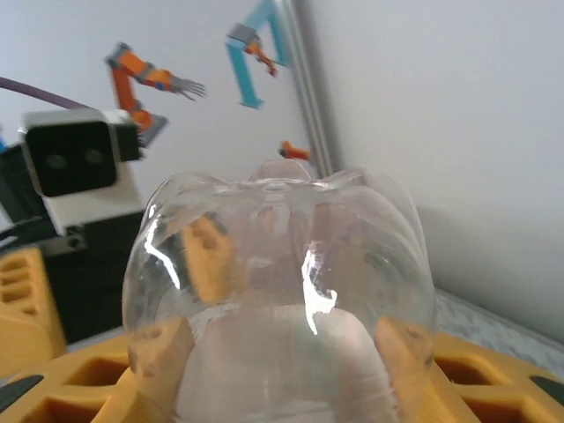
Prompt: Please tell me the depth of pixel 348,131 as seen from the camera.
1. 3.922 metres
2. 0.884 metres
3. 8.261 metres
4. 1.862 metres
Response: 2

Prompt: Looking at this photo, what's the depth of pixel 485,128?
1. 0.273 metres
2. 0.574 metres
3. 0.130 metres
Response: 2

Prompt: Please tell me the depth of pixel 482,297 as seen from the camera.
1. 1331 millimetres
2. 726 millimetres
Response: 2

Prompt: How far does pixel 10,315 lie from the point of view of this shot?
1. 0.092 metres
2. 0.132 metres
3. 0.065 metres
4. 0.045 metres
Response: 2

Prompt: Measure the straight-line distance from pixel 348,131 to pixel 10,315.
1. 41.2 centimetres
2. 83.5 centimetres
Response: 2

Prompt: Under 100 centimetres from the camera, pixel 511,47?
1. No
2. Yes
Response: 2

